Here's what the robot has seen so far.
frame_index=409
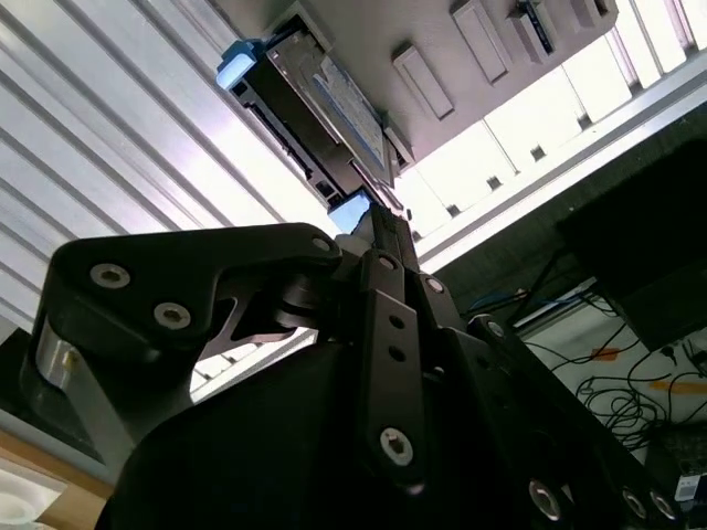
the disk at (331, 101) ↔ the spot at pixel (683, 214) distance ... 119 cm
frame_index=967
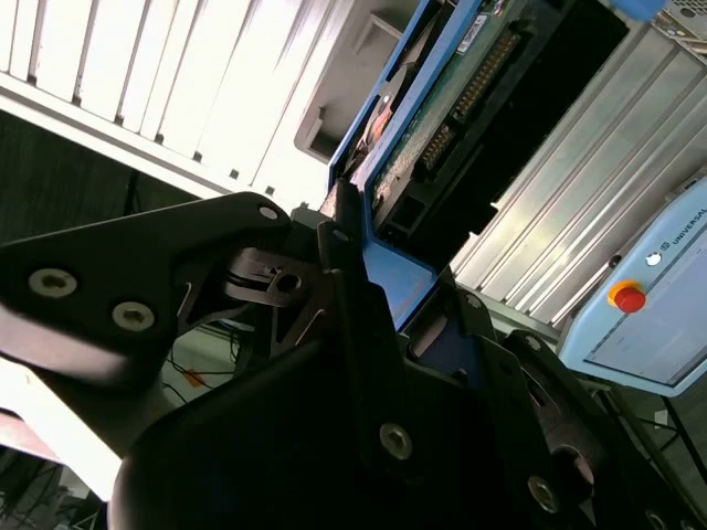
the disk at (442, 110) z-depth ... 12 cm
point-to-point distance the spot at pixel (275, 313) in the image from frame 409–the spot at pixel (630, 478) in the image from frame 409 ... 8 cm
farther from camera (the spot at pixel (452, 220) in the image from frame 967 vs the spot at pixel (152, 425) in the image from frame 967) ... the spot at pixel (452, 220) in the image from frame 967
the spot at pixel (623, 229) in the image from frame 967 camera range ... 50 cm
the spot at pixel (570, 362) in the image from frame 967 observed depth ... 55 cm
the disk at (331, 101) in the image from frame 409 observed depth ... 21 cm
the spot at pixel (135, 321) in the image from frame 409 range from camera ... 7 cm
